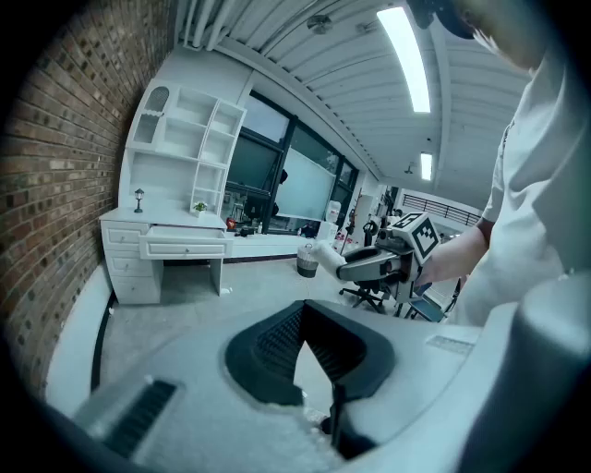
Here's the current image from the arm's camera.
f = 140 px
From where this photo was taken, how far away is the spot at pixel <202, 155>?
Approximately 1210mm.
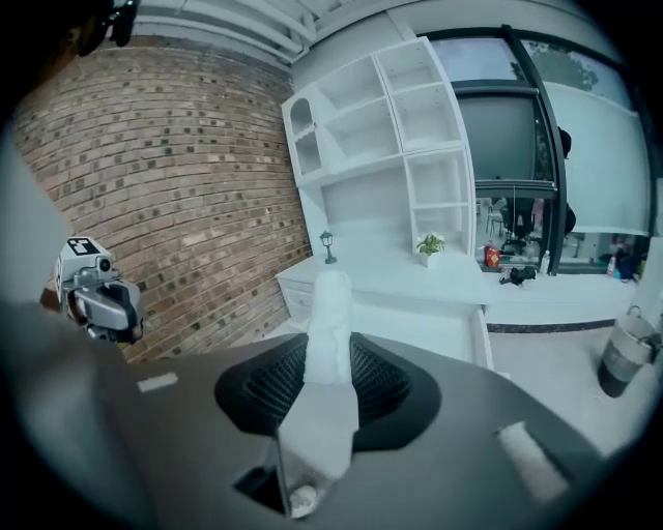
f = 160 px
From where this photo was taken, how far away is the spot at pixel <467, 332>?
Approximately 391mm.
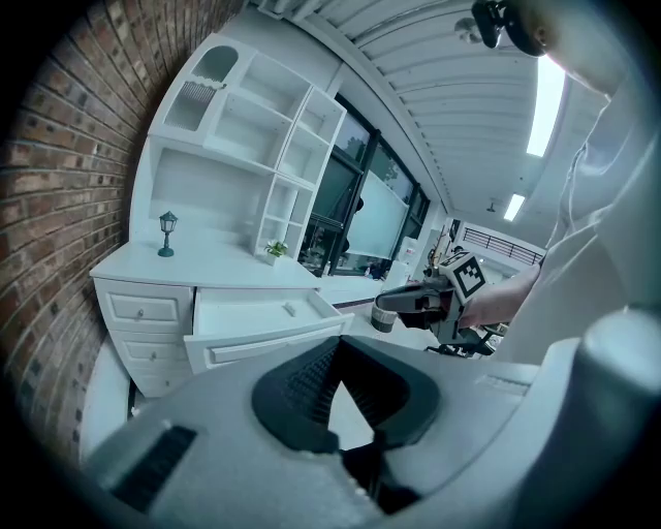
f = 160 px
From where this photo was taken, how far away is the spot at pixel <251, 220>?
Approximately 1074mm.
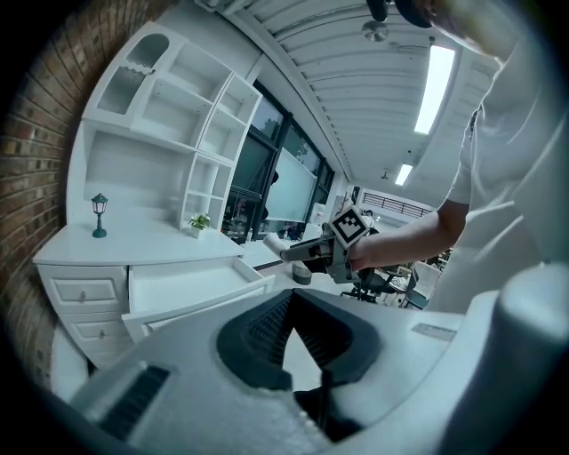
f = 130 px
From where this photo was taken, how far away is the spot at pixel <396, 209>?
Approximately 4047mm.
